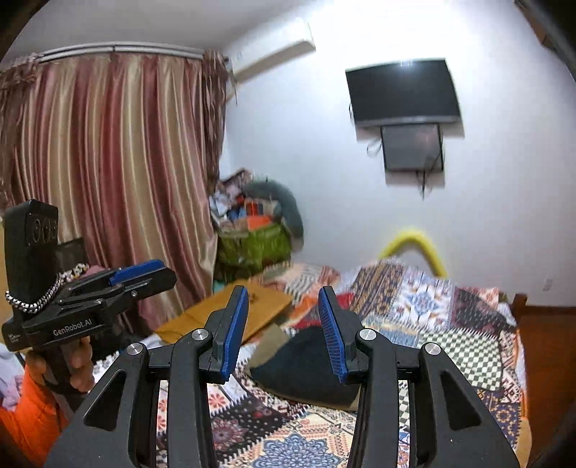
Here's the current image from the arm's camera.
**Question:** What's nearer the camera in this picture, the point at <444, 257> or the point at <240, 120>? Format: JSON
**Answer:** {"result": "point at <444, 257>"}

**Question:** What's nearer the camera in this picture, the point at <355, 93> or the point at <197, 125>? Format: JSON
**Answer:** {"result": "point at <355, 93>"}

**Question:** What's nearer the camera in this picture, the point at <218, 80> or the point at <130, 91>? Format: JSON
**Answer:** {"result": "point at <130, 91>"}

